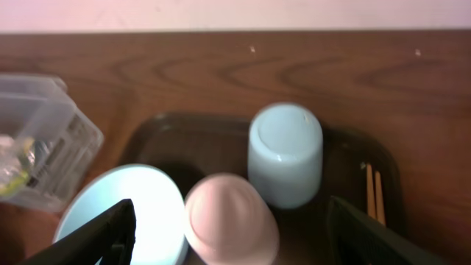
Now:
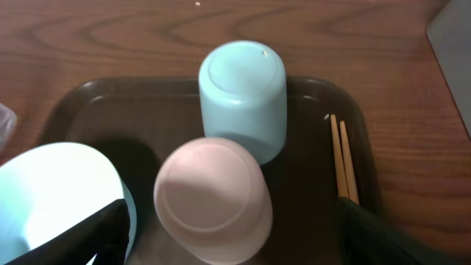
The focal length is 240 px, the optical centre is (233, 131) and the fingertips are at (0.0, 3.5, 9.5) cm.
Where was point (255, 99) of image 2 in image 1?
[294, 157]
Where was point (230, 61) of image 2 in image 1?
[277, 124]
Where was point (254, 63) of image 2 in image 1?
[296, 127]
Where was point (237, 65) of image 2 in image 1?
[282, 128]
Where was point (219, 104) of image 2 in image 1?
[264, 157]
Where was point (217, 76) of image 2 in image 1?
[265, 135]
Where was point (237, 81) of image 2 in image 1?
[281, 141]
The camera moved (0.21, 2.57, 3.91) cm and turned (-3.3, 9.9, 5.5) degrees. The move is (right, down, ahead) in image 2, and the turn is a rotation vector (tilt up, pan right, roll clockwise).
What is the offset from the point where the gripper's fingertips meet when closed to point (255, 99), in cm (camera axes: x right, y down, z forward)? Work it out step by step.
In image 1: (294, 157)
Lens distortion: small
With the camera's turn undone = (294, 157) rotated by (3.3, -9.9, -5.5) degrees = (253, 139)
Disparity in y = 139 - 99 = 40 px
Pixels from centre = 139 - 131 = 8 px
Depth = (focal length * move down - pixels from centre * move ahead) / disparity = (240 * 2.57 - 8 * 3.91) / 40 = (616.8 - 31.28) / 40 = 585.52 / 40 = 14.6 cm
Right of the camera = (x - centre x) * depth / focal length = (255 - 233) * 14.6 / 240 = 1.3 cm
Down from the camera = (y - centre y) * depth / focal length = (99 - 131) * 14.6 / 240 = -1.9 cm
Offset = (right, down, depth) - fingertips = (1.3, -1.9, 14.6) - (0.0, 3.5, 9.5) = (1.3, -5.4, 5.1) cm
If I closed now, would that point be between the fingertips? no
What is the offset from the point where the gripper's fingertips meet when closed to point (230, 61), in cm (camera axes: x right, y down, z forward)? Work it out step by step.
In image 1: (277, 124)
Lens distortion: small
With the camera's turn undone = (277, 124) rotated by (3.3, -9.9, -5.5) degrees = (234, 108)
Disparity in y = 108 - 61 = 47 px
Pixels from centre = 108 - 131 = -23 px
Depth = (focal length * move down - pixels from centre * move ahead) / disparity = (240 * 2.57 - (-23) * 3.91) / 47 = (616.8 - (-89.93)) / 47 = 706.73 / 47 = 15.0 cm
Right of the camera = (x - centre x) * depth / focal length = (230 - 233) * 15.0 / 240 = -0.2 cm
Down from the camera = (y - centre y) * depth / focal length = (61 - 131) * 15.0 / 240 = -4.4 cm
Offset = (right, down, depth) - fingertips = (-0.2, -4.4, 15.0) - (0.0, 3.5, 9.5) = (-0.2, -7.9, 5.5) cm
If I closed now, would that point be between the fingertips? no
